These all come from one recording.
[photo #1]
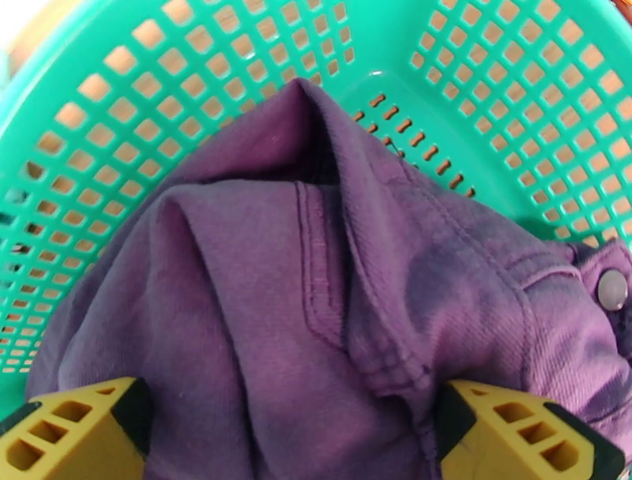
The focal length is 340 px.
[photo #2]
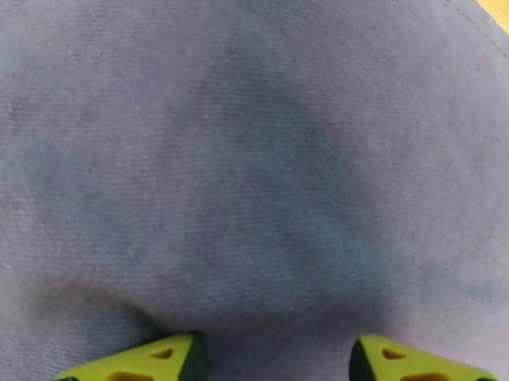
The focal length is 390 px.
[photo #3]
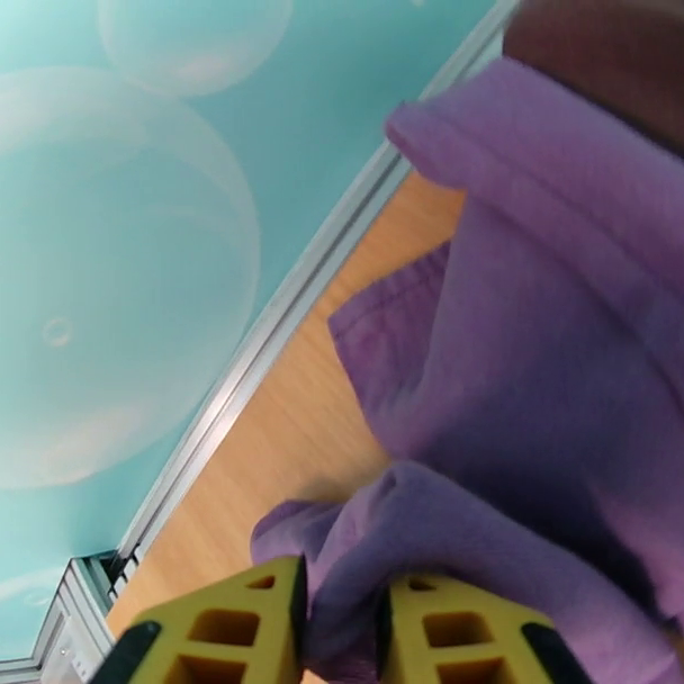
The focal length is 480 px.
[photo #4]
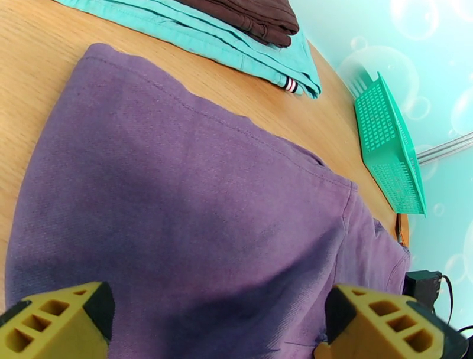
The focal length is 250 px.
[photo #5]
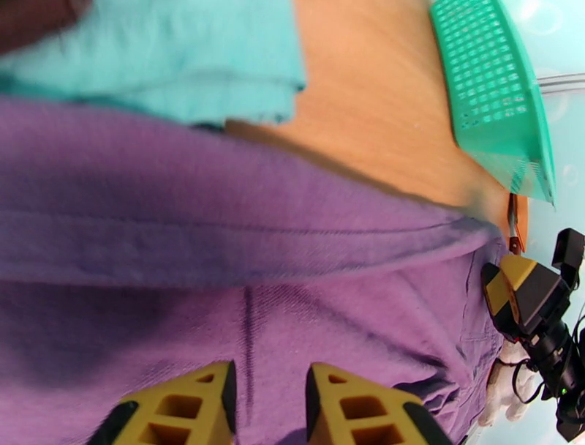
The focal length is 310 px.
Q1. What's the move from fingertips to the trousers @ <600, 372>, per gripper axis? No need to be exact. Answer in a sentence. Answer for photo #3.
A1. To land the fingertips on the trousers @ <600, 372>, translate the gripper 7cm to the right, 2cm up and 4cm forward.

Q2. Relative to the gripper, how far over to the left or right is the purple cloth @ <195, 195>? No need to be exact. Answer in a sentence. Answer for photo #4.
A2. Lining my fingers up with the purple cloth @ <195, 195> takes a sideways move of 2cm to the left.

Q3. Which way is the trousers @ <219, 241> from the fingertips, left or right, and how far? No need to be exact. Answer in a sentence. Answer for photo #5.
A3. Relative to the jaws, the side-to-side position of the trousers @ <219, 241> is 2cm to the left.

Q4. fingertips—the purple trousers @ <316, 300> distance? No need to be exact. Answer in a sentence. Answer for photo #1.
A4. The separation between the fingertips and the purple trousers @ <316, 300> measures 3cm.

